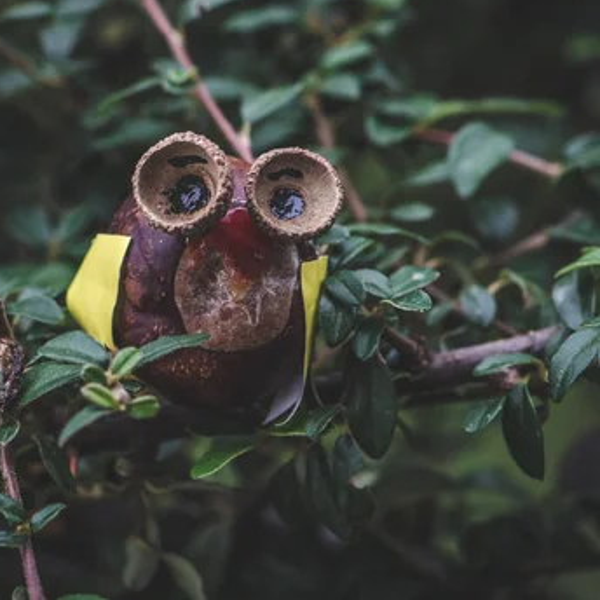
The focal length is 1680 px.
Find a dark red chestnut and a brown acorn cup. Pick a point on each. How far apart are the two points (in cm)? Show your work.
Dark red chestnut: pixel (213, 272), depth ≈ 24.4 cm
Brown acorn cup: pixel (177, 175), depth ≈ 24.0 cm
Offset in the image plane ≈ 1.5 cm
Depth offset = 24.4 - 24.0 = 0.4 cm
Straight-line distance = √(offset in the image plane² + depth offset²) = √(1.5² + 0.4²) = 1.6 cm
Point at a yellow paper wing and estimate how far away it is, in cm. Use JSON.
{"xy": [309, 316], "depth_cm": 24.9}
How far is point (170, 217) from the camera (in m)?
0.238
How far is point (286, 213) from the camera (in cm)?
24.0
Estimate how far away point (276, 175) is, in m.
0.239
